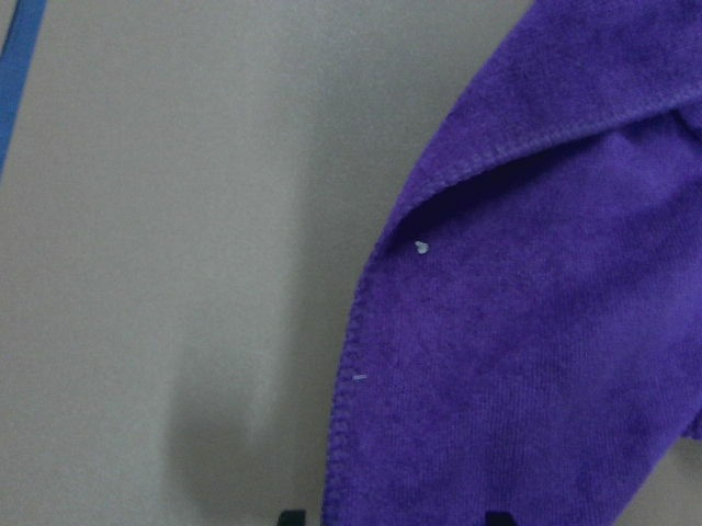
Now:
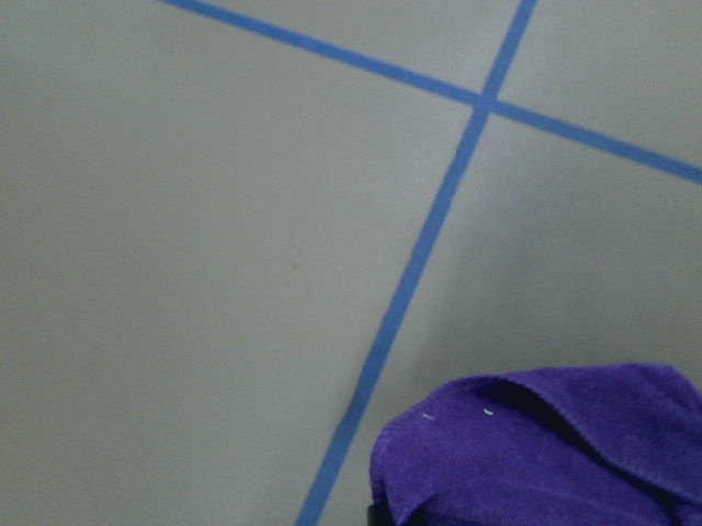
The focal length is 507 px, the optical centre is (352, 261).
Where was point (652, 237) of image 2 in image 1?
out of view
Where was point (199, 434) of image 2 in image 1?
out of view
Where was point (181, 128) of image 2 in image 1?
out of view
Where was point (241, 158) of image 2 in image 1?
out of view
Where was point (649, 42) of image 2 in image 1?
out of view
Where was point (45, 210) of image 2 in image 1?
out of view
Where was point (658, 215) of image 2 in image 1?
out of view
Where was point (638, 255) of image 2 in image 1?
out of view
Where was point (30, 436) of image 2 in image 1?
out of view
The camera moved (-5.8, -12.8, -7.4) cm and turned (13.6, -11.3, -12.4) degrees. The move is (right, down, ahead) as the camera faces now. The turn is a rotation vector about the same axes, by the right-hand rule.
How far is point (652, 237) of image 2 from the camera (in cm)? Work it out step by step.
Same point in image 1: out of view, so can't triangulate
Depth by eye ≈ 27.7 cm
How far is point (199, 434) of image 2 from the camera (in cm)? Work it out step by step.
Same point in image 1: out of view, so can't triangulate
Depth by eye ≈ 26.4 cm
